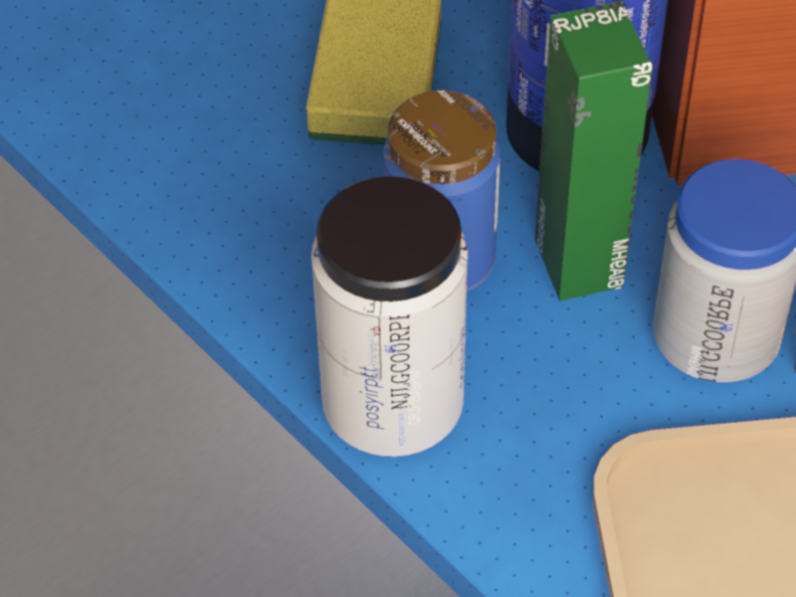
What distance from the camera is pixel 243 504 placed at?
211.7 centimetres

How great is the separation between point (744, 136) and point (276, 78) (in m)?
0.295

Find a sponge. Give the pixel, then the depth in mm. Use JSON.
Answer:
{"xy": [370, 66], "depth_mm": 1200}

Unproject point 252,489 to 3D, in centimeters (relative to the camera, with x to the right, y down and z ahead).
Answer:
(-15.8, 20.6, 212.9)

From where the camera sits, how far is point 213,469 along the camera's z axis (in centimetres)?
214.5

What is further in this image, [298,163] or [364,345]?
[298,163]

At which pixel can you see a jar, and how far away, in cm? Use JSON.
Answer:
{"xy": [727, 271], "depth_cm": 101.0}

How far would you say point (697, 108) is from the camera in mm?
1123

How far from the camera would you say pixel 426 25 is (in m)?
1.220

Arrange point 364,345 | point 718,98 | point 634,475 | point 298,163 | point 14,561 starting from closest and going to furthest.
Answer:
point 364,345 < point 634,475 < point 718,98 < point 298,163 < point 14,561

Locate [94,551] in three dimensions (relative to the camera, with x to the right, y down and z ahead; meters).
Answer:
(-0.322, 0.269, 2.084)

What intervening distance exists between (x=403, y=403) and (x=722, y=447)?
0.588 ft

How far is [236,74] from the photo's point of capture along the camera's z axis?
123.6 cm

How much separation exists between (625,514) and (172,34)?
17.62 inches

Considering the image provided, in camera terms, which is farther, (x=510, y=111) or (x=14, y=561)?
(x=14, y=561)

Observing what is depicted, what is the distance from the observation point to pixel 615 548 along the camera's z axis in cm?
100.9

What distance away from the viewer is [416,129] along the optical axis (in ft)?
3.449

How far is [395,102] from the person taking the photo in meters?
1.181

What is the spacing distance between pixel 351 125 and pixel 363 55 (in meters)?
0.050
